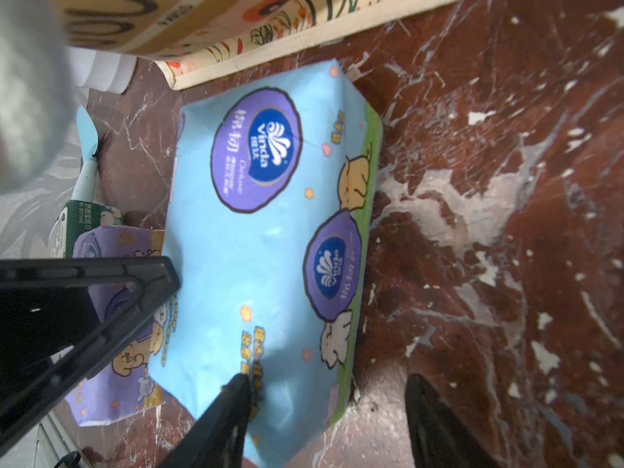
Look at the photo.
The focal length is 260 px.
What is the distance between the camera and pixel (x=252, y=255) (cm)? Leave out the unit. 9.7
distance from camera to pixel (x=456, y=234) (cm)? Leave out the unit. 10.6
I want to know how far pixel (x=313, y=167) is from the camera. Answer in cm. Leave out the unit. 9.1
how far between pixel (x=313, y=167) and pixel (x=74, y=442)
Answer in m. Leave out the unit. 0.542
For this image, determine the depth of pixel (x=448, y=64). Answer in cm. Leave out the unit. 11.5
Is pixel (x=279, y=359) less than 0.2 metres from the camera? yep
